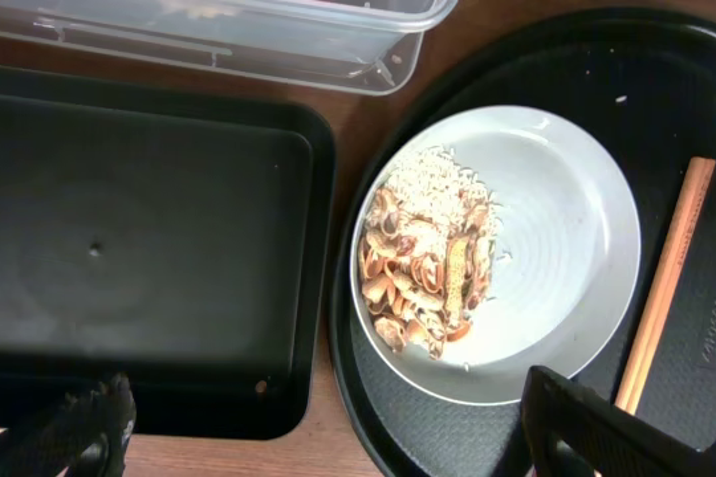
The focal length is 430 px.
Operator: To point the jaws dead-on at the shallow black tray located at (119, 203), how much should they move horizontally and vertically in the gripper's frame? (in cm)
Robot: Left: 12.5 cm / down: 2.1 cm.
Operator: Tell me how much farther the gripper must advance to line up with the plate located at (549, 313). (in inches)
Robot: Approx. 6.6 in.
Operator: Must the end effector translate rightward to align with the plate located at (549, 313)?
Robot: Yes.
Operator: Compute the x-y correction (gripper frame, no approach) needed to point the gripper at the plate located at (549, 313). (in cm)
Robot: Right: 14.8 cm / down: 10.0 cm.
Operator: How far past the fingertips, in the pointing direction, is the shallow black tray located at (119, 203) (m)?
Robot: Approx. 0.167 m.
